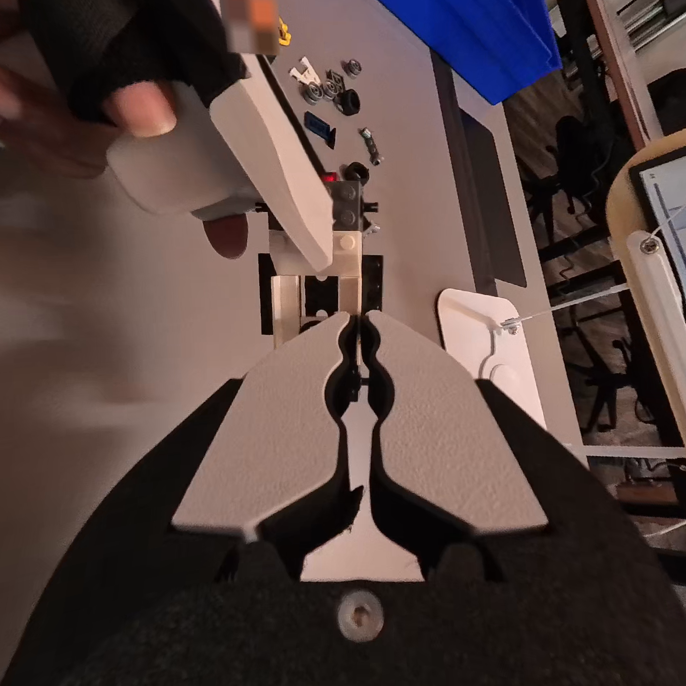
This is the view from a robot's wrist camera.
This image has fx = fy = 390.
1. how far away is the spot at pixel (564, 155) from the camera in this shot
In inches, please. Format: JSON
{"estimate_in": 77}
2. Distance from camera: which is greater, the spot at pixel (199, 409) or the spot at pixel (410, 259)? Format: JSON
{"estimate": "spot at pixel (410, 259)"}
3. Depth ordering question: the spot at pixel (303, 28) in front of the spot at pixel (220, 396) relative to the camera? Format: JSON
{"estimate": false}
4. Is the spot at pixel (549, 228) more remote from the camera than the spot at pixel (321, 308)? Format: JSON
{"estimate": true}
